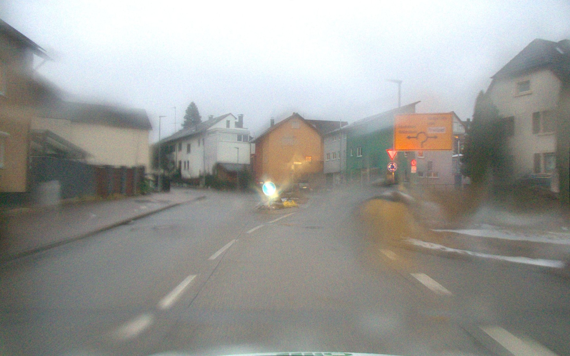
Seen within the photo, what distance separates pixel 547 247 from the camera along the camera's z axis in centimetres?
919

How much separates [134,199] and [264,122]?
12569 mm

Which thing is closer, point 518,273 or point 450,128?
point 518,273

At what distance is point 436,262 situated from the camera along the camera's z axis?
9064 millimetres

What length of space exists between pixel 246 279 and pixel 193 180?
59.4 m

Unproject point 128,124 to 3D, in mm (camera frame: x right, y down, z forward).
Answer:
(-13078, -3968, 39044)

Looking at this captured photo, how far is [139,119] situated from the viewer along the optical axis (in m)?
40.7

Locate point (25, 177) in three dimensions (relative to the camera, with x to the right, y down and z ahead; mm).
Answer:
(-10490, 103, 18996)

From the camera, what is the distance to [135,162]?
38.9 meters

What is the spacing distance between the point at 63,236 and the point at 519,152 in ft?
99.3

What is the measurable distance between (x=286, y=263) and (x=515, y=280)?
3839mm

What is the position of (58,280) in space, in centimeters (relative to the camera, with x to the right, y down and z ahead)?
(-354, 153, 732)

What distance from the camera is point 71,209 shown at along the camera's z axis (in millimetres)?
21244

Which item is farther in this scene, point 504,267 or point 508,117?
point 508,117

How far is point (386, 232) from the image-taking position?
40.7 ft

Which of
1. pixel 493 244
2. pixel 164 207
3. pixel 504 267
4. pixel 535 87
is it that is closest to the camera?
pixel 504 267

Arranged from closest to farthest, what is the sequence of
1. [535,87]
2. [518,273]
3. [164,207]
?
[518,273] → [164,207] → [535,87]

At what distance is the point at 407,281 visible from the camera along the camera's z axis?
7.36 metres

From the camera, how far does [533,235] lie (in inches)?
429

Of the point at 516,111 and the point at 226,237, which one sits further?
the point at 516,111

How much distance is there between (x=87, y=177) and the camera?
2382 centimetres

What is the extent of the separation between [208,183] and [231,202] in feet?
135

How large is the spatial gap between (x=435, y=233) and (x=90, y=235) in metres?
8.96
